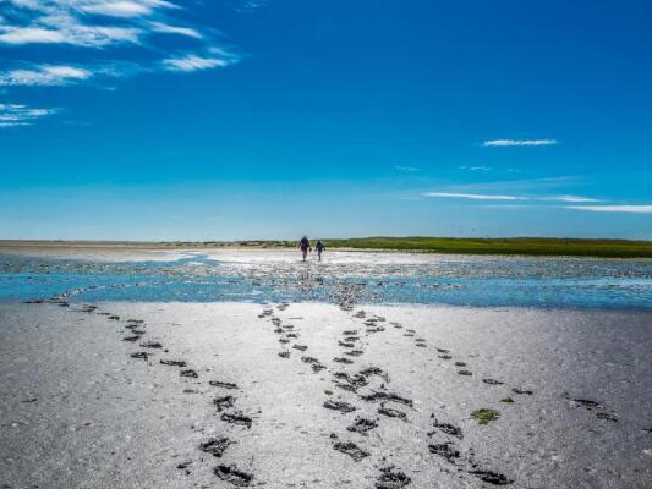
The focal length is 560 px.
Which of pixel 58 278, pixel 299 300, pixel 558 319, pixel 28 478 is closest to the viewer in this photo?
pixel 28 478

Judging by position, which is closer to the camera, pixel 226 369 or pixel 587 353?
pixel 226 369

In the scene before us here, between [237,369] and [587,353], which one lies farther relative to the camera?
[587,353]

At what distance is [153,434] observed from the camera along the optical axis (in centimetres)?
811

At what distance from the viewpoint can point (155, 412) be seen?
910cm

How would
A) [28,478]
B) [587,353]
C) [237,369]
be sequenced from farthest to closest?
1. [587,353]
2. [237,369]
3. [28,478]

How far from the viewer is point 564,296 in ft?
91.3

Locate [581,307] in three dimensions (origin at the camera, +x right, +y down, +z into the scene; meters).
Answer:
(10.70, 2.64, 23.52)

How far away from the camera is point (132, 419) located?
344 inches

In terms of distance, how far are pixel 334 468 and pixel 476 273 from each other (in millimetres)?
39587

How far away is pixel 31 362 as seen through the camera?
12509 mm

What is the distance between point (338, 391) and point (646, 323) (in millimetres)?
14057

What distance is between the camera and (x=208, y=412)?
907cm

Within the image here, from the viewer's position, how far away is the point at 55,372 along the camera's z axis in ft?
38.2

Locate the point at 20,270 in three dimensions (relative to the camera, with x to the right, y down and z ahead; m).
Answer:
(-23.30, 2.01, 43.23)

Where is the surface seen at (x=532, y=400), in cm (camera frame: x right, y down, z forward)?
(371, 280, 1009)

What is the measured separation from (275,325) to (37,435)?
10082mm

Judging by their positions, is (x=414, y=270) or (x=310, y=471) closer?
(x=310, y=471)

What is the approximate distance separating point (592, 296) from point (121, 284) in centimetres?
2537

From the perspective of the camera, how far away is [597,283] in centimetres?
3624

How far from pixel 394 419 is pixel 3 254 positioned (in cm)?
7905

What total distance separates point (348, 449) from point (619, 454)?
369 centimetres

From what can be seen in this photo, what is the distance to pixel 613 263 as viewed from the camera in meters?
64.3
